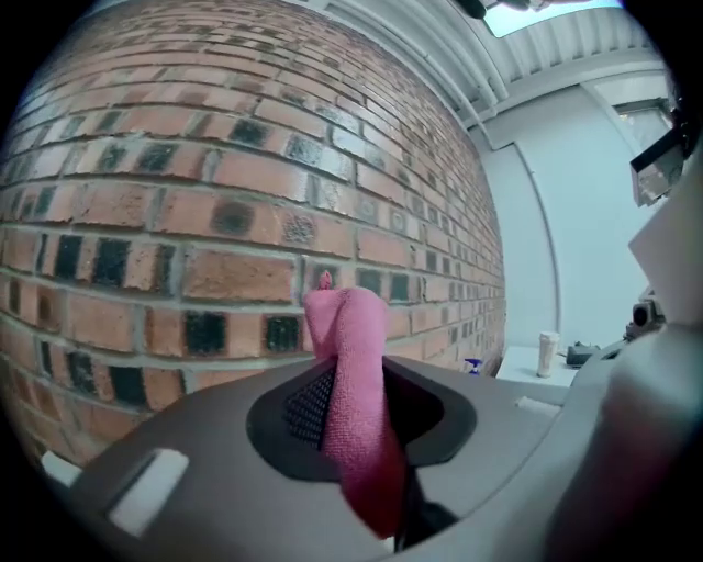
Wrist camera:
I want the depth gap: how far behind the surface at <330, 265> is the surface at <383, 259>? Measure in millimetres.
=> Approximately 54 mm
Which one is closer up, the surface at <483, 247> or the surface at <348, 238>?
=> The surface at <348, 238>
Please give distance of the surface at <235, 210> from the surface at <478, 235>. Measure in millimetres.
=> Approximately 800 mm
